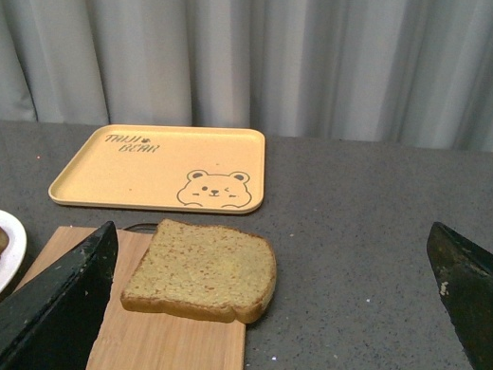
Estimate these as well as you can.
Prompt: With the camera held level facing south, which way from centre lies the plate at (10, 260), west or east?
Response: East

Prompt: Is the pixel column number of the plate at (10, 260) lower than that of the image's centre column?
Response: Yes

